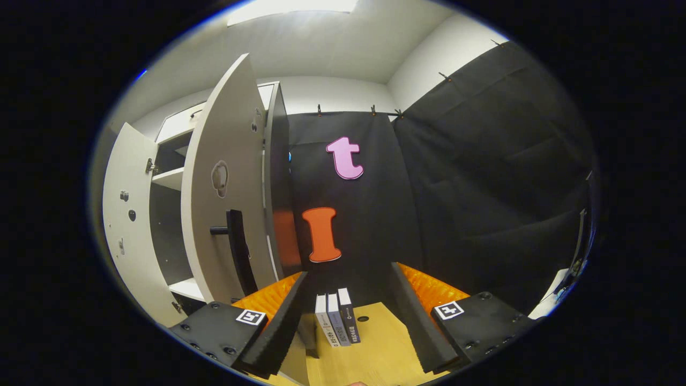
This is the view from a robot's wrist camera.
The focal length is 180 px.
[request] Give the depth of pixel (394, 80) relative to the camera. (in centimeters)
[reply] 152.5 cm
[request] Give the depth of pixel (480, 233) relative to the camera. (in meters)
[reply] 0.560 m
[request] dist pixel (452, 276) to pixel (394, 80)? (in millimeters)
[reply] 2216 mm
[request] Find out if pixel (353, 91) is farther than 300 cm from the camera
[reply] no
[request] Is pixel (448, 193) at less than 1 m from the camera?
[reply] yes
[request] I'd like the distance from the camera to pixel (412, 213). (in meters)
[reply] 0.909 m
